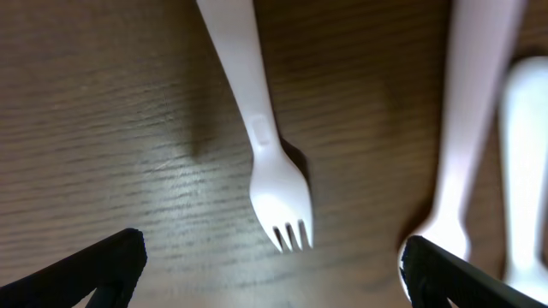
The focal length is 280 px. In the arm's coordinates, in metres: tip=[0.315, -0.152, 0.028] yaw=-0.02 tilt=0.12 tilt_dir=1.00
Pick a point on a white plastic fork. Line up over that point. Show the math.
White plastic fork: pixel (278, 187)
Where the gripper would land: (266, 202)
Error right in the picture ≈ 0.006 m
Error up in the picture ≈ 0.007 m
Picture right, in the arm's axes = (cos(yaw), sin(yaw)) = (cos(-0.02), sin(-0.02)) = (1.000, -0.020)
Picture up, in the arm's axes = (-sin(yaw), cos(yaw)) = (0.020, 1.000)
Move = error right * picture right + error up * picture up = 0.006 * (1.000, -0.020) + 0.007 * (0.020, 1.000) = (0.006, 0.007) m
New position = tip + move = (0.315, -0.152) + (0.006, 0.007) = (0.321, -0.145) m
Distance to move = sqrt(0.006^2 + 0.007^2) = 0.009 m
Lined up before moving (within 0.02 m)? 0.009 < 0.02, so yes
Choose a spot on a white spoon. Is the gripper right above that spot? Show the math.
White spoon: pixel (524, 108)
Where the gripper would land: (266, 202)
Error right in the picture ≈ 0.114 m
Error up in the picture ≈ 0.044 m
Picture right, in the arm's axes = (cos(yaw), sin(yaw)) = (cos(-0.02), sin(-0.02)) = (1.000, -0.020)
Picture up, in the arm's axes = (-sin(yaw), cos(yaw)) = (0.020, 1.000)
Move = error right * picture right + error up * picture up = 0.114 * (1.000, -0.020) + 0.044 * (0.020, 1.000) = (0.115, 0.042) m
New position = tip + move = (0.315, -0.152) + (0.115, 0.042) = (0.430, -0.110) m
Distance to move = sqrt(0.115^2 + 0.042^2) = 0.122 m
Lined up (within 0.02 m)? 0.122 >= 0.02, so no
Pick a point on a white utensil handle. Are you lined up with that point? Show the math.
White utensil handle: pixel (227, 14)
Where the gripper would land: (266, 202)
Error right in the picture ≈ -0.015 m
Error up in the picture ≈ 0.080 m
Picture right, in the arm's axes = (cos(yaw), sin(yaw)) = (cos(-0.02), sin(-0.02)) = (1.000, -0.020)
Picture up, in the arm's axes = (-sin(yaw), cos(yaw)) = (0.020, 1.000)
Move = error right * picture right + error up * picture up = -0.015 * (1.000, -0.020) + 0.080 * (0.020, 1.000) = (-0.013, 0.080) m
New position = tip + move = (0.315, -0.152) + (-0.013, 0.080) = (0.302, -0.072) m
Distance to move = sqrt((-0.013)^2 + 0.080^2) = 0.081 m
Lined up (within 0.02 m)? 0.081 >= 0.02, so no
